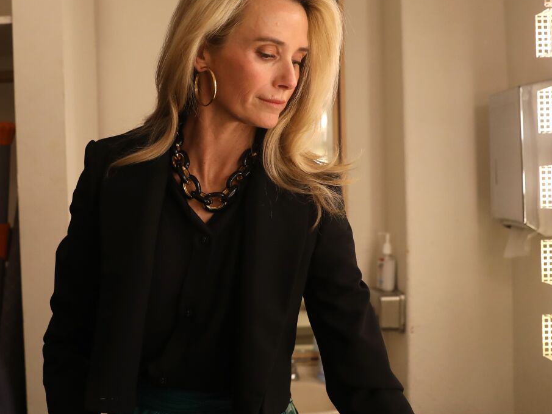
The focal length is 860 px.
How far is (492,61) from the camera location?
280 centimetres

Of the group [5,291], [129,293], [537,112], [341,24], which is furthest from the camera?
[5,291]

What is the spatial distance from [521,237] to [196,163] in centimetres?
143

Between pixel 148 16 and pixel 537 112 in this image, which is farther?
pixel 148 16

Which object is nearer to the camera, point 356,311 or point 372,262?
point 356,311

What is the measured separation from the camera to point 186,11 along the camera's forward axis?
1.53 meters

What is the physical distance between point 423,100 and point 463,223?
418 millimetres

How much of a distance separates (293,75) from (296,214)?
25 cm

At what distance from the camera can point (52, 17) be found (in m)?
2.38

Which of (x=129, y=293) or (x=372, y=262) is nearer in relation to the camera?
(x=129, y=293)

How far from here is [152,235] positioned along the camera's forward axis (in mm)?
1391

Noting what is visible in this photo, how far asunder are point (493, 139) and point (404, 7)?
51cm

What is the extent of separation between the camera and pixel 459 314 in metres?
2.84

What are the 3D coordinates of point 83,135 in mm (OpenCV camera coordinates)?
(-607, -226, 2680)

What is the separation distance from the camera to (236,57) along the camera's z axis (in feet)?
4.88

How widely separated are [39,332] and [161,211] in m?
1.12

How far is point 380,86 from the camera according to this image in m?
3.05

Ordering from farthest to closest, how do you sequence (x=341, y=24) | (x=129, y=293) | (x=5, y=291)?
(x=5, y=291) > (x=341, y=24) > (x=129, y=293)

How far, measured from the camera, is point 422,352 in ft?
9.27

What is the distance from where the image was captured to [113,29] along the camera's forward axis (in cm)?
298

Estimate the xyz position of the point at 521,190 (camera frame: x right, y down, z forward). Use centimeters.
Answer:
(68, -5, 244)

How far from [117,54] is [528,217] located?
148cm

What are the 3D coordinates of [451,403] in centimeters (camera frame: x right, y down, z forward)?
(57, 65, 285)
